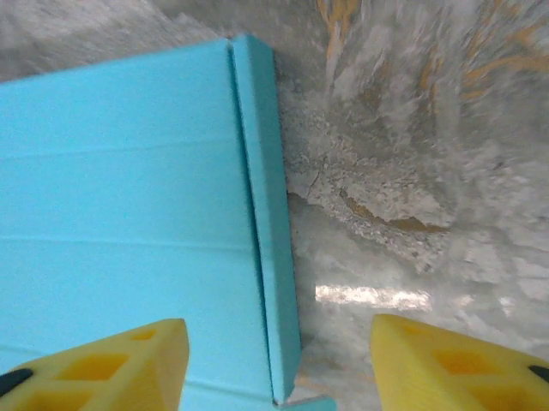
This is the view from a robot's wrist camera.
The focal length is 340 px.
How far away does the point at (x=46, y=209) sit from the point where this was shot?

144 millimetres

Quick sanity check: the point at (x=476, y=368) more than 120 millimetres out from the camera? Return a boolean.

false

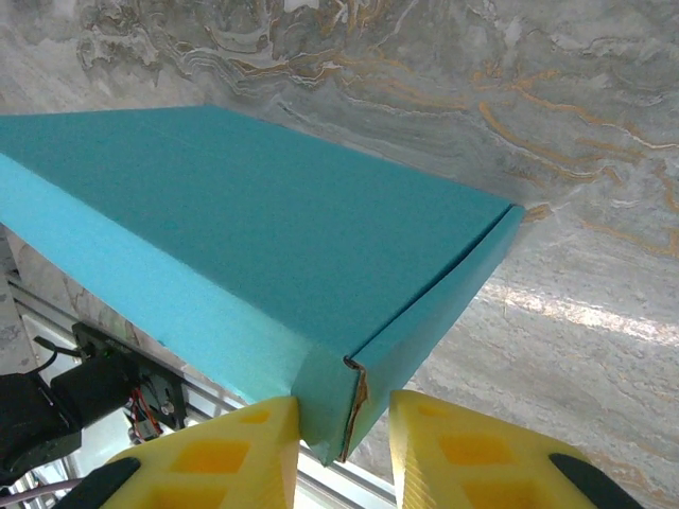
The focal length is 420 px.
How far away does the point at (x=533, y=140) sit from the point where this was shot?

163 millimetres

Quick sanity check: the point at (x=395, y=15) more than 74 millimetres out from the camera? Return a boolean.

true

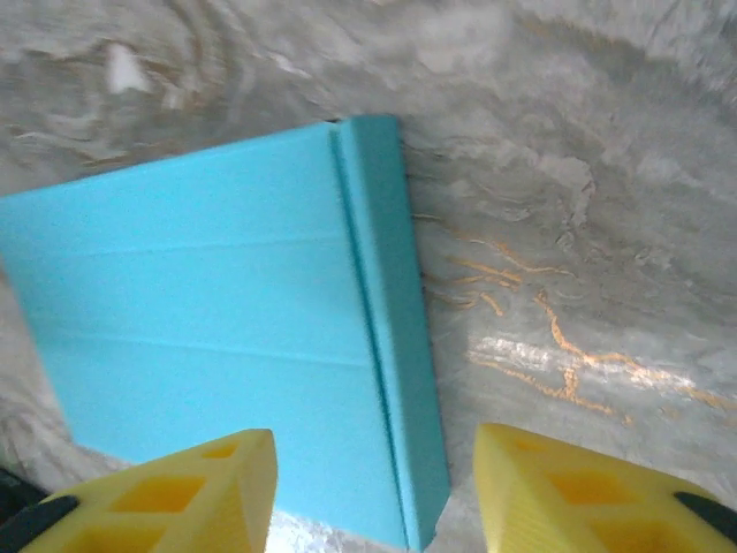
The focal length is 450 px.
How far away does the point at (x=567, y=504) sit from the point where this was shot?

62 millimetres

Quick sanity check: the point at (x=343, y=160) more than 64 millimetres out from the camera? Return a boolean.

true

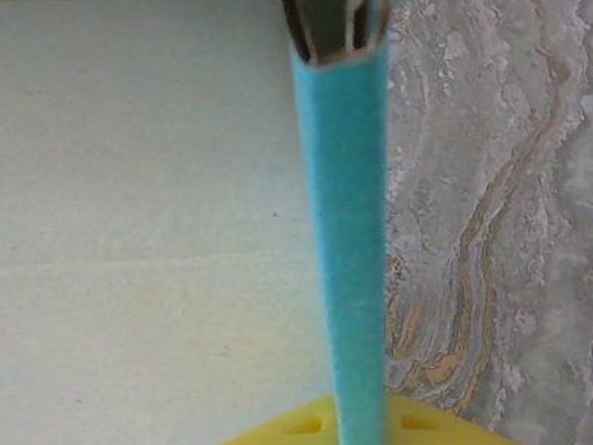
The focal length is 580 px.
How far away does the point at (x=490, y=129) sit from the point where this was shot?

172 millimetres

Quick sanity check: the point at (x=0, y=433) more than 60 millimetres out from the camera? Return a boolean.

true

